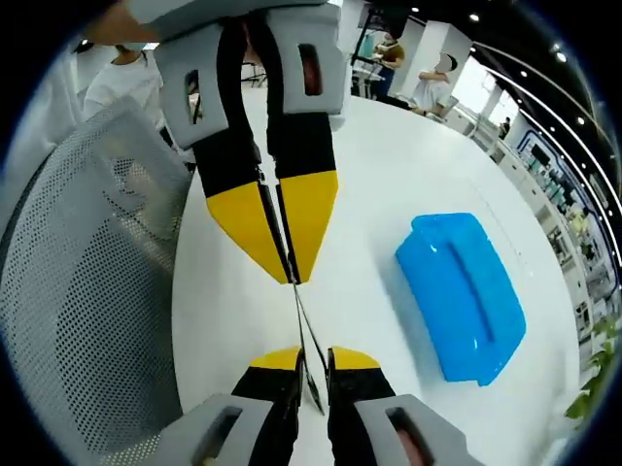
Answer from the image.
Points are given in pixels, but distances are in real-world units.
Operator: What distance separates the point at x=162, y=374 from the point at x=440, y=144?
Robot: Around 29.0 inches.
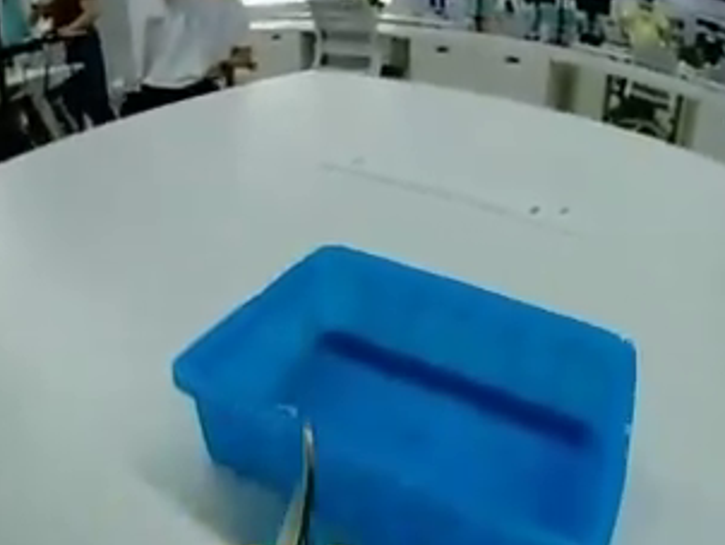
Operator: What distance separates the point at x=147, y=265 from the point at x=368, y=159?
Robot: Around 11.6 inches.
